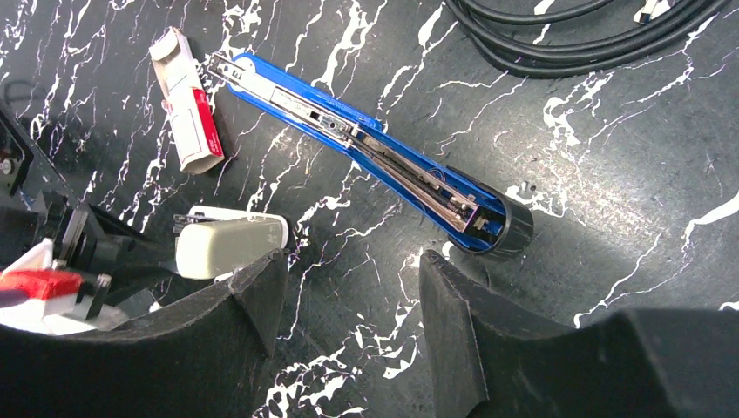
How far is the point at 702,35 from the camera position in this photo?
194mm

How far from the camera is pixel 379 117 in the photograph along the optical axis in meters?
0.271

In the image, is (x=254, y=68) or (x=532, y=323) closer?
(x=532, y=323)

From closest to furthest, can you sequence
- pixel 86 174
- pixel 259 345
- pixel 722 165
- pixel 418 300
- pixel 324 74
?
pixel 259 345
pixel 722 165
pixel 418 300
pixel 324 74
pixel 86 174

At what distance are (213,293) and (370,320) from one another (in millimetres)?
190

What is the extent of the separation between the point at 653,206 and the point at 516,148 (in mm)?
79

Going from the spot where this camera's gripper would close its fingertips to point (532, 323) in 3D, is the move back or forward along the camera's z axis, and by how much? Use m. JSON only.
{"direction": "back", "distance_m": 0.076}

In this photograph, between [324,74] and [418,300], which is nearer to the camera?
[418,300]

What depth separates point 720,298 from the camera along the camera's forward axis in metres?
0.192

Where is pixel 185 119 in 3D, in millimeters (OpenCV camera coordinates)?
(-159, -80, 323)

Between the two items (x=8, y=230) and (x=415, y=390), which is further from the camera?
(x=415, y=390)

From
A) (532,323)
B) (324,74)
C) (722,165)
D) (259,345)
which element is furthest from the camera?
(324,74)

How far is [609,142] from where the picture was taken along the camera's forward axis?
21.2 centimetres

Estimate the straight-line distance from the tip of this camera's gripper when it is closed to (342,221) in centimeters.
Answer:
13.5

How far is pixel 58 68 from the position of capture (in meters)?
0.440

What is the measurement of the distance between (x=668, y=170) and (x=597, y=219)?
4.3cm

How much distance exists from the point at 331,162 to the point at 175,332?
0.746 ft

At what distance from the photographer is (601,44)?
20.7 centimetres

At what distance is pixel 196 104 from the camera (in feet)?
1.067

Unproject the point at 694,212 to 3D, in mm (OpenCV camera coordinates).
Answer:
(170, 0, 196)

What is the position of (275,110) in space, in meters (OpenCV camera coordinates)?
(-0.075, -0.081, 0.299)

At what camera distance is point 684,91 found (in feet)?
0.647

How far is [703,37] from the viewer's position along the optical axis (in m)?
0.194

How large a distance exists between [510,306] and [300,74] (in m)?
0.264

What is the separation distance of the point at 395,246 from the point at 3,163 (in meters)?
0.547

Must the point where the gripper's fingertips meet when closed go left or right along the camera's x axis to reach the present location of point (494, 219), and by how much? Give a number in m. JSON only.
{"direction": "right", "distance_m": 0.057}

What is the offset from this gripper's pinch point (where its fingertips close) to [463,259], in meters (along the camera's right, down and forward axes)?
(0.068, 0.013, 0.097)
